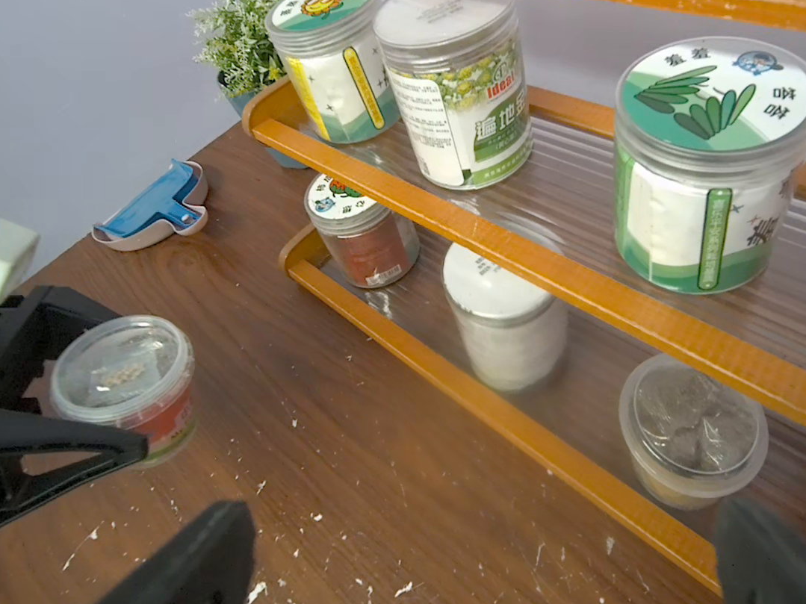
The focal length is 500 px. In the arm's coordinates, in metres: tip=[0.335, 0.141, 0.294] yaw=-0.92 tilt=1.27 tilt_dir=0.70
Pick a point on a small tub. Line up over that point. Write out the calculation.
Small tub: pixel (692, 437)
Where the gripper would land: below the image
Gap right in the image ~ 0.100 m
Gap up in the image ~ 0.105 m
Image right, in the arm's axes = (cos(yaw), sin(yaw)) = (cos(-0.92), sin(-0.92)) = (0.606, -0.796)
Image up, in the arm's axes = (-sin(yaw), cos(yaw)) = (0.796, 0.606)
Move = gap right * image right + gap up * image up = 0.100 * (0.606, -0.796) + 0.105 * (0.796, 0.606) = (0.144, -0.016) m
Target = tip + move = (0.335, 0.141) + (0.144, -0.016) = (0.479, 0.125) m
Distance to move = sqrt(0.144**2 + (-0.016)**2) = 0.145 m
Already lined up (within 0.02 m)? 0.145 >= 0.02, so no
